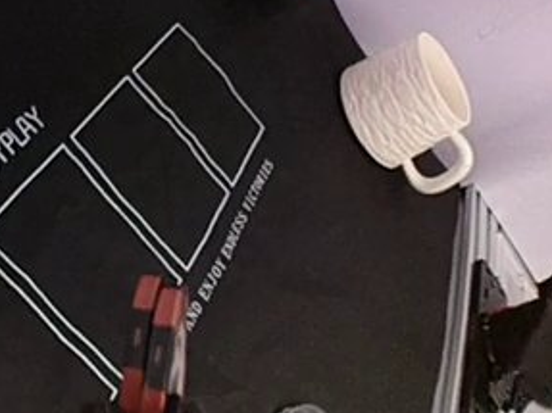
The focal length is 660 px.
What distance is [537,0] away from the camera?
24.25 inches

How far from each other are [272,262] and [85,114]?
5.92 inches

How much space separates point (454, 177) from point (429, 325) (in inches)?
5.08

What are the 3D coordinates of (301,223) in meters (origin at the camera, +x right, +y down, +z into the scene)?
(0.017, 0.012, 0.448)

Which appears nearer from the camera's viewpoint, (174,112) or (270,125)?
(174,112)

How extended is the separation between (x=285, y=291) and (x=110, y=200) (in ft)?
0.452

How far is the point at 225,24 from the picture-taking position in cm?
46.8

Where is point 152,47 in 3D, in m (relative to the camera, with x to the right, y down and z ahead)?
(-0.075, -0.098, 0.391)

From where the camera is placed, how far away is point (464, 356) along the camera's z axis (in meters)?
0.585

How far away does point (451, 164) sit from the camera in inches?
22.41

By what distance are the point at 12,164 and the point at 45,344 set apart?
0.275 ft

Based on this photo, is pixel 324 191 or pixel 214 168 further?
pixel 324 191

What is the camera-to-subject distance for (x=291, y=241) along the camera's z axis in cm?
43.3

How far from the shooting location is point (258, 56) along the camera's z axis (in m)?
0.486

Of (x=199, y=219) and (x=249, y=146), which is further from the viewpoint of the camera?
(x=249, y=146)

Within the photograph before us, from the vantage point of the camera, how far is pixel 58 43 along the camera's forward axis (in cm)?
32.9

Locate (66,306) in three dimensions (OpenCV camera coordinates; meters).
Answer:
(-0.091, 0.046, 0.279)

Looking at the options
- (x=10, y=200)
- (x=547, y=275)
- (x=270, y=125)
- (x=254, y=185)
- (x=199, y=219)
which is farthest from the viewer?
(x=547, y=275)

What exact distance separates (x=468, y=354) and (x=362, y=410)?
0.197m

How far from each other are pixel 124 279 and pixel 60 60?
0.395 feet

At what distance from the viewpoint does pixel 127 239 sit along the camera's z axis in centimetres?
32.2

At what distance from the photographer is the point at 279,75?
19.78 inches

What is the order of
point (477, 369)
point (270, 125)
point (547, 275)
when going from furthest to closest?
point (547, 275) > point (477, 369) > point (270, 125)
